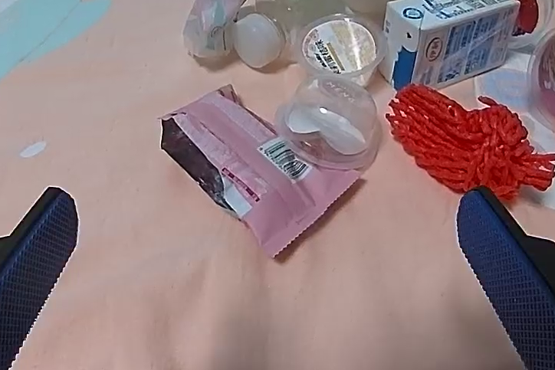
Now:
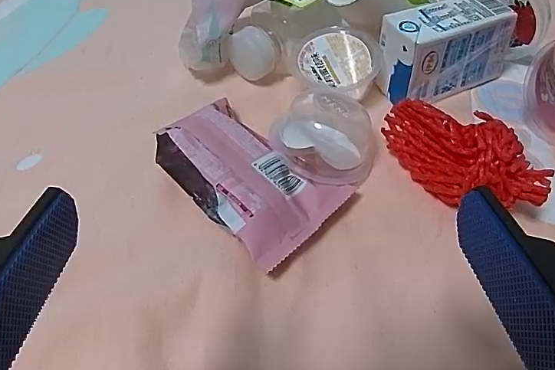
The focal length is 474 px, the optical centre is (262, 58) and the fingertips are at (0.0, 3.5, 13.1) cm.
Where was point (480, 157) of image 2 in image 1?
[485, 142]
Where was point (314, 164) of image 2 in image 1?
[320, 149]
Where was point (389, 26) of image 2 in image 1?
[393, 13]
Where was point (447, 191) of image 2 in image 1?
[452, 176]
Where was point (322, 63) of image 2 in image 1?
[326, 50]
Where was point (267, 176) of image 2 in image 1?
[273, 161]
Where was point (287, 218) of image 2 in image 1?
[293, 202]
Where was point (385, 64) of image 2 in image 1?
[389, 51]
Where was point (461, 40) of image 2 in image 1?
[464, 27]
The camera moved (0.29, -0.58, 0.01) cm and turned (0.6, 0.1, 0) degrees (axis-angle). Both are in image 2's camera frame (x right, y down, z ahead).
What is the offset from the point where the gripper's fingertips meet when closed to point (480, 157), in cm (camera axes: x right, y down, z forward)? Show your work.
In image 1: (485, 142)
Lens distortion: too large to triangulate
Depth by eye ≈ 24.5 cm
Right of the camera ≈ 12.4 cm
Down from the camera ≈ 5.6 cm
From the fingertips = (right, down, depth) − fingertips = (12.4, 5.6, 24.5) − (0.0, 3.5, 13.1) = (12.4, 2.1, 11.4) cm
Between the fingers? no
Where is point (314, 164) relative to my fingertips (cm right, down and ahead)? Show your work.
In image 1: (320, 149)
Lens distortion: small
Without the rotation = (320, 149) rotated by (-0.6, -0.1, 0) degrees = (319, 154)
Shift in y = 154 − 164 = -10 px
Pixels from centre = 154 − 58 = 96 px
Depth = (focal length × move down − pixels from centre × move ahead) ÷ shift = (474 × (-0.58) − 96 × 0.01) ÷ (-10) = (-274.92 − 0.96) ÷ (-10) = -275.88 ÷ (-10) = 27.6 cm
Right of the camera = (x − centre x) × depth ÷ focal length = (314 − 262) × 27.6 ÷ 474 = 3.0 cm
Down from the camera = (y − centre y) × depth ÷ focal length = (164 − 58) × 27.6 ÷ 474 = 6.2 cm
From the fingertips = (right, down, depth) − fingertips = (3.0, 6.2, 27.6) − (0.0, 3.5, 13.1) = (3.0, 2.7, 14.5) cm
Between the fingers? no
